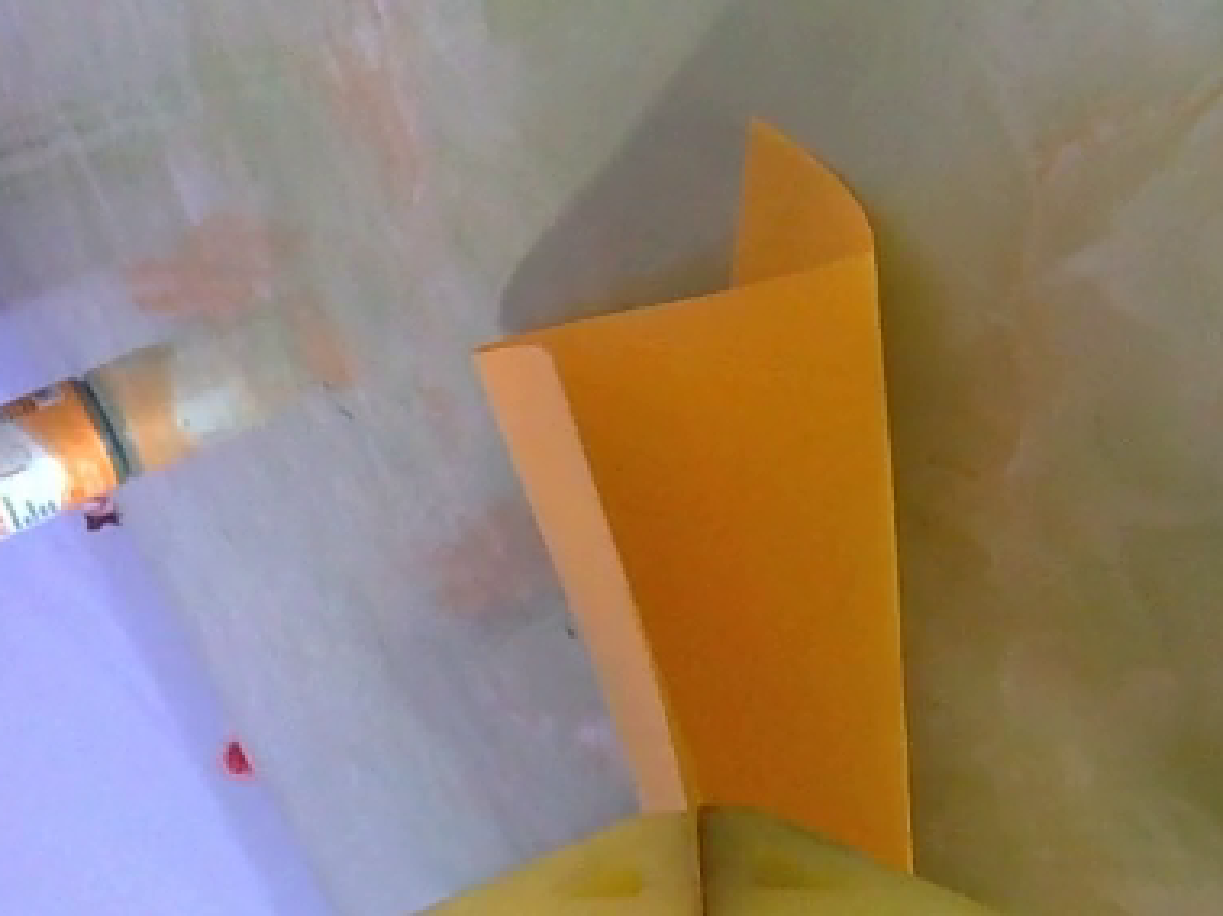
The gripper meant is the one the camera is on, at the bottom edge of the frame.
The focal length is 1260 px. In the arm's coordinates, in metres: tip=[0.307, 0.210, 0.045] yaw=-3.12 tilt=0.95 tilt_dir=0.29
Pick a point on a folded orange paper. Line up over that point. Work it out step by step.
Folded orange paper: at (750, 540)
Where the gripper would land: (1003, 661)
Gap right in the picture ≈ -0.017 m
Gap up in the picture ≈ 0.010 m
Picture right, in the arm's axes = (cos(yaw), sin(yaw)) = (cos(-3.12), sin(-3.12)) = (-1.000, -0.022)
Picture up, in the arm's axes = (-sin(yaw), cos(yaw)) = (0.022, -1.000)
Move = gap right · picture right + gap up · picture up = -0.017 · (-1.000, -0.022) + 0.010 · (0.022, -1.000) = (0.017, -0.010) m
Target = tip + move = (0.307, 0.210) + (0.017, -0.010) = (0.324, 0.200) m
Distance to move = √(0.017² + (-0.010)²) = 0.01972 m
Lined up before moving (within 0.02 m)? 0.01972 < 0.02, so yes
